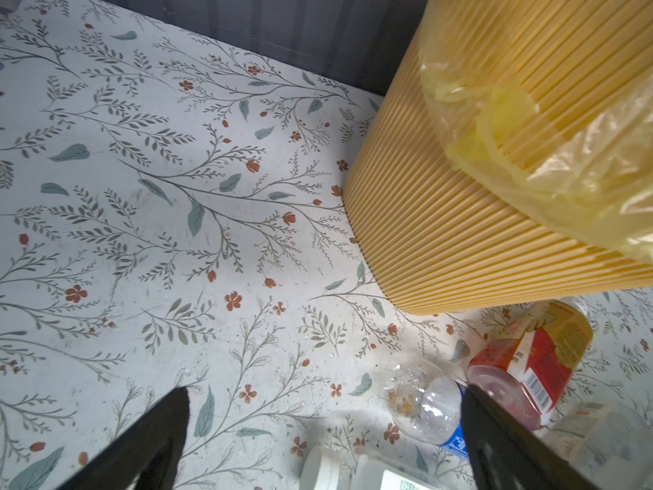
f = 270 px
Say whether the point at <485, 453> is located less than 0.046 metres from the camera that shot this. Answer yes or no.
No
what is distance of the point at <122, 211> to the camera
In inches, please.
Approximately 10.4 inches
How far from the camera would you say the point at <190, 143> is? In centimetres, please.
Approximately 31.2 centimetres
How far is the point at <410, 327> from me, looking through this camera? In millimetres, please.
Approximately 317 millimetres
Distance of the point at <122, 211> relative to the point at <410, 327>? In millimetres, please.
Approximately 323 millimetres
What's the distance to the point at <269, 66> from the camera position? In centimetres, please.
Approximately 38.8 centimetres
